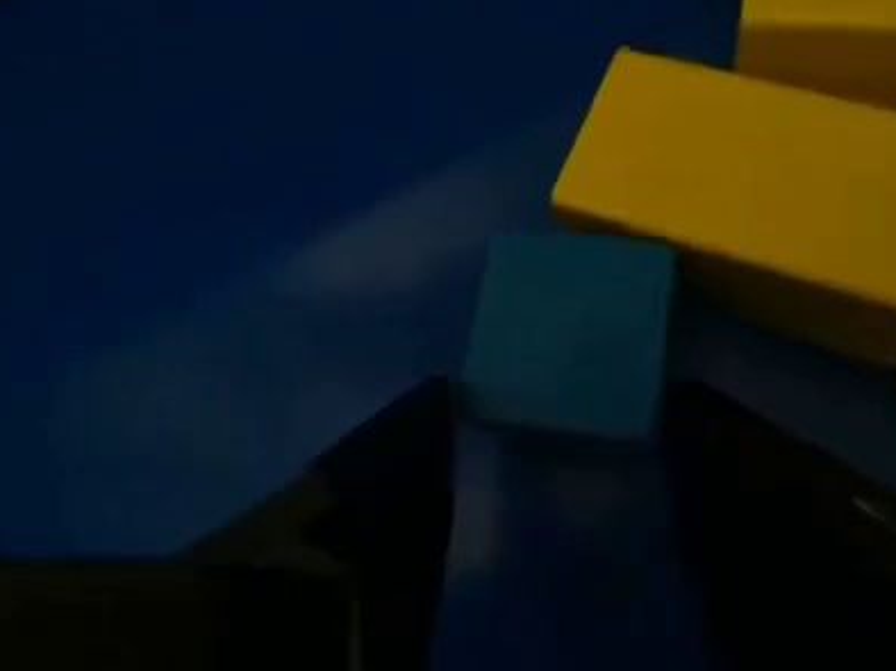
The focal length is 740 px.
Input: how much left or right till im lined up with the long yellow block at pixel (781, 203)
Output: Right 3 centimeters
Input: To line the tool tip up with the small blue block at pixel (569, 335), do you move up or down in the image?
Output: Up
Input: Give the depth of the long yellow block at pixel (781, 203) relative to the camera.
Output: 10 centimeters
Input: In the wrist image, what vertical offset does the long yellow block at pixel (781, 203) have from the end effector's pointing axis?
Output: Up 3 centimeters
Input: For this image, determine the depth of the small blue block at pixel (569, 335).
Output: 10 centimeters
